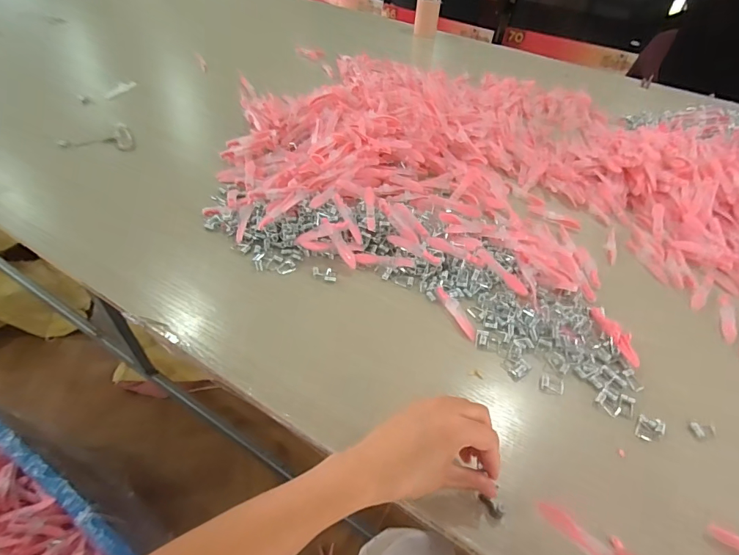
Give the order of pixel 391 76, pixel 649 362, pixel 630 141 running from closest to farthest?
pixel 649 362, pixel 630 141, pixel 391 76

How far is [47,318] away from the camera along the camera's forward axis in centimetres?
130.7

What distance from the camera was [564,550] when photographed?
12.96 inches

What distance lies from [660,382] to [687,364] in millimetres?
47

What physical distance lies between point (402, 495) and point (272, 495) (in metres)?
0.094

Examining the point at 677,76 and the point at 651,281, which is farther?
the point at 677,76

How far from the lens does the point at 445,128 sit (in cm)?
71.6

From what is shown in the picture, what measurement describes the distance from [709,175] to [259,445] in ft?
3.779

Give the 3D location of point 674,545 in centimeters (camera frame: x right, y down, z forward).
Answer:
(24.5, 21.5, 33.7)

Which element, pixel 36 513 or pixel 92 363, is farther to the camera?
pixel 92 363

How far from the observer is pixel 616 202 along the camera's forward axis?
63.8 centimetres

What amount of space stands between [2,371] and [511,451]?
145.9cm

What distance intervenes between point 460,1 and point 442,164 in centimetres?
153.6

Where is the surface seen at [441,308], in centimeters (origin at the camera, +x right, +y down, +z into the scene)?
(8.5, 3.7, 49.4)

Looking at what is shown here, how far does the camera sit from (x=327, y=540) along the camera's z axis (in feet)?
3.132

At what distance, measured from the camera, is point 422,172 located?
685mm

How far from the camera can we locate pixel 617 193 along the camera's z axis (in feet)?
2.119

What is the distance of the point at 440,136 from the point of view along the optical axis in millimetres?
708

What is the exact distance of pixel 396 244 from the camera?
0.539m

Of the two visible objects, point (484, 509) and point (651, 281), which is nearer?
point (484, 509)

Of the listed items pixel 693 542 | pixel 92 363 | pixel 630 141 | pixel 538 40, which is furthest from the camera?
pixel 538 40

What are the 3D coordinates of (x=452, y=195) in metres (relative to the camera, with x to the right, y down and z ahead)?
(0.125, -0.123, 0.630)

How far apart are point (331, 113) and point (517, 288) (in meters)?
0.438
